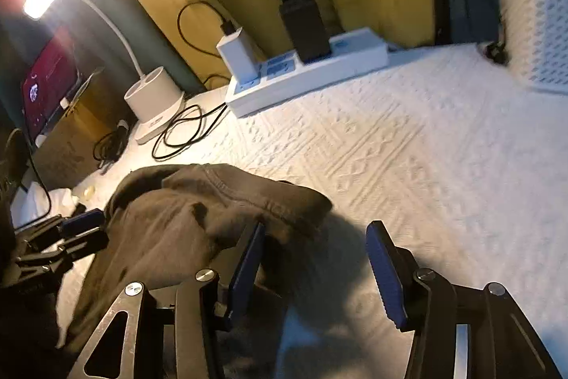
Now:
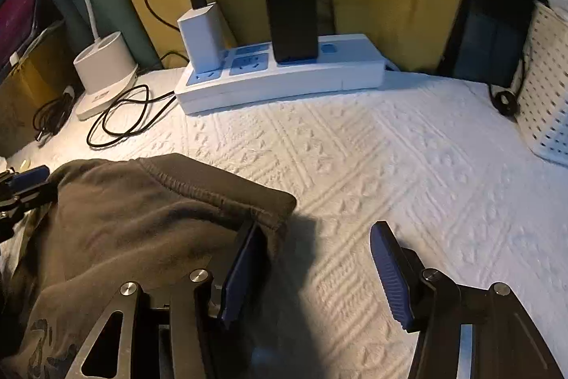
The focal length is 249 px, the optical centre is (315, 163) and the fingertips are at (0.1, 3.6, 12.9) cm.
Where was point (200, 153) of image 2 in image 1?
[255, 140]
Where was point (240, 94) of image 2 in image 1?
[279, 93]
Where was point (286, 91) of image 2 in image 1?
[314, 84]
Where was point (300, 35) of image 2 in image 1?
[314, 39]
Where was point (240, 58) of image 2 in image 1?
[273, 67]
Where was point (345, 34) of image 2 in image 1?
[351, 31]
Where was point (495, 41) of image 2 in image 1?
[469, 3]
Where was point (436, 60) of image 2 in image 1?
[430, 33]
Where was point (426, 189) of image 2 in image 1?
[431, 128]
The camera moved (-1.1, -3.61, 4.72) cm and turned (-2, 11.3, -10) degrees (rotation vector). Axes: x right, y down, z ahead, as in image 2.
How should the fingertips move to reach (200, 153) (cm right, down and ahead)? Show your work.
Match in image 1: (255, 140)
Lens distortion: small
Without the rotation = (255, 140) rotated by (2, -11.3, 10) degrees = (206, 114)
Disparity in y = 114 - 153 = -39 px
Pixels from centre = 114 - 163 = -49 px
Depth = (focal length · move down - pixels from centre · move ahead) / disparity = (249 · (-3.61) - (-49) · 4.72) / (-39) = (-898.89 - (-231.28)) / (-39) = -667.61 / (-39) = 17.1 cm
Right of the camera ≈ -8.5 cm
Down from the camera ≈ -0.7 cm
Offset = (right, down, depth) - fingertips = (-8.5, -0.7, 17.1) - (0.1, 3.6, 12.9) = (-8.6, -4.3, 4.2) cm
Would closing now pinch that exact spot? no
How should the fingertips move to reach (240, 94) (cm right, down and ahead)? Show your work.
Match in image 1: (279, 93)
Lens distortion: small
Without the rotation = (279, 93) rotated by (2, -11.3, 10) degrees = (241, 70)
Disparity in y = 70 - 94 = -24 px
Pixels from centre = 70 - 163 = -93 px
Depth = (focal length · move down - pixels from centre · move ahead) / disparity = (249 · (-3.61) - (-93) · 4.72) / (-24) = (-898.89 - (-438.96)) / (-24) = -459.93 / (-24) = 19.2 cm
Right of the camera ≈ -6.1 cm
Down from the camera ≈ -5.6 cm
Offset = (right, down, depth) - fingertips = (-6.1, -5.6, 19.2) - (0.1, 3.6, 12.9) = (-6.2, -9.2, 6.3) cm
Would closing now pinch that exact spot? no
